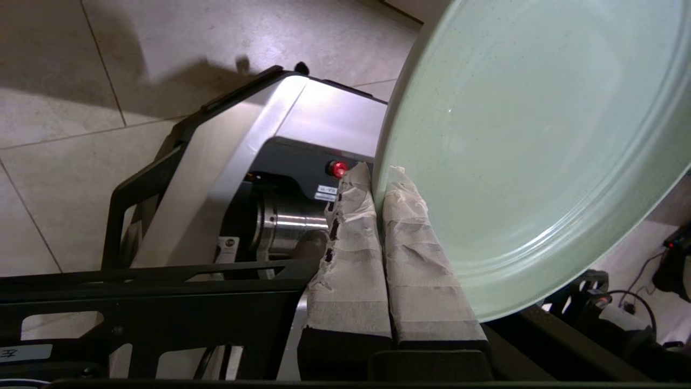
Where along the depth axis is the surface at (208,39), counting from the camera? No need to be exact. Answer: It's 61 cm away.
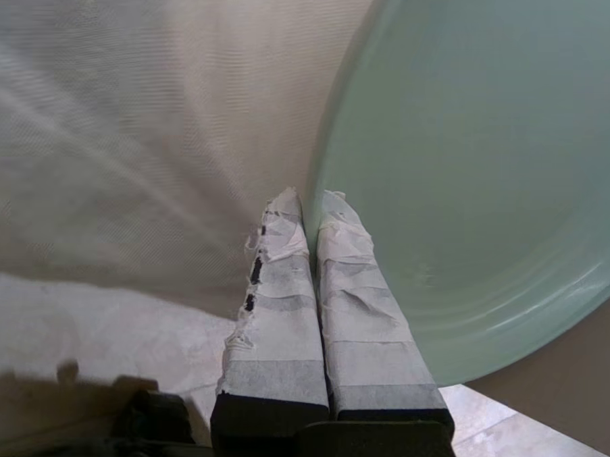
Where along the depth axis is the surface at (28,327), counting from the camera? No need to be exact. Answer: It's 52 cm away.
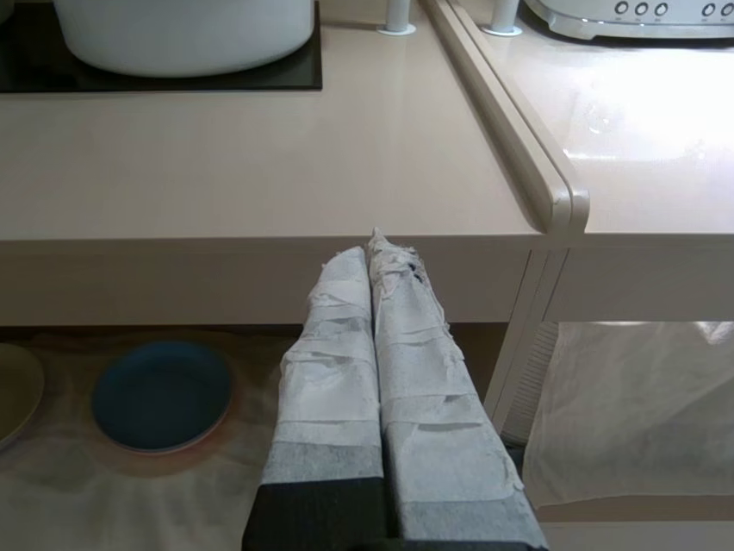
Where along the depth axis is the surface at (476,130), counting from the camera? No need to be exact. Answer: It's 52 cm away.
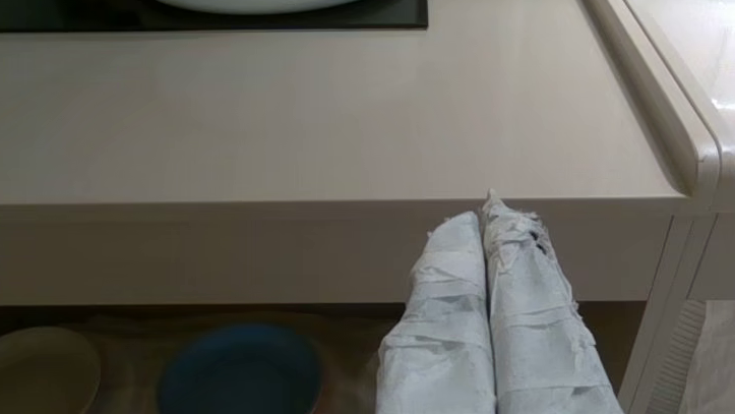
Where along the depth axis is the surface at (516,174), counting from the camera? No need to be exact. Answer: It's 40 cm away.
